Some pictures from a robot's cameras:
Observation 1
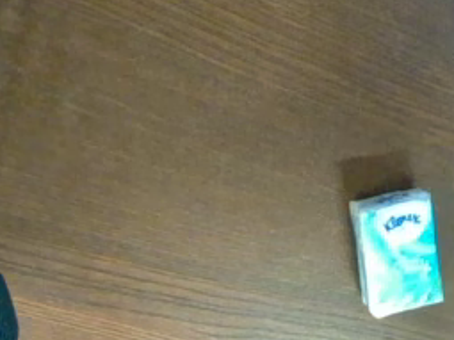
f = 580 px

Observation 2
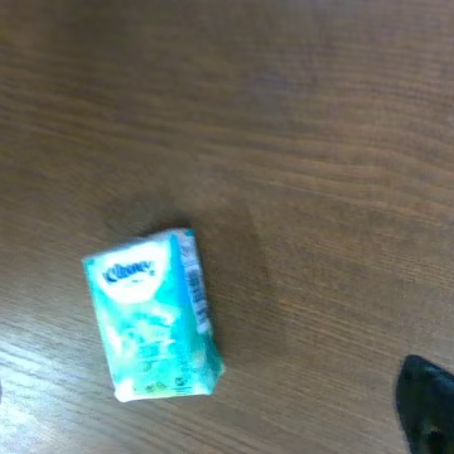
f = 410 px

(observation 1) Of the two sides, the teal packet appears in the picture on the right.
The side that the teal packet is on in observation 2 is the left.
